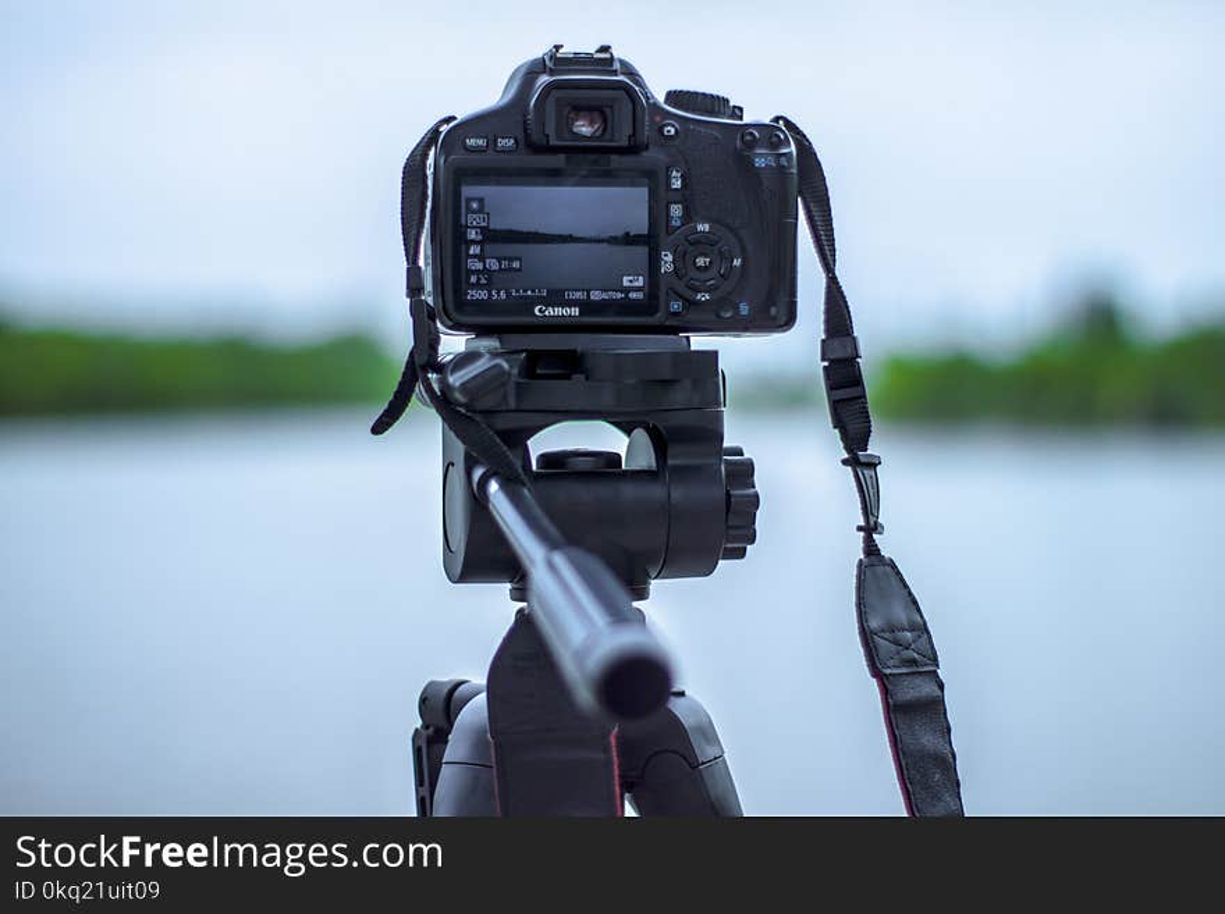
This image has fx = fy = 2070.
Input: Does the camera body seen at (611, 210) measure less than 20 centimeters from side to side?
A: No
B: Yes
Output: B
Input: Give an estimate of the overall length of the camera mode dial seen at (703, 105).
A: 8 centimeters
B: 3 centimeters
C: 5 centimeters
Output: B
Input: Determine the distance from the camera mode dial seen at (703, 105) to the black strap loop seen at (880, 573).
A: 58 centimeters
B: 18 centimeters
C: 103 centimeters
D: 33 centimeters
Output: B
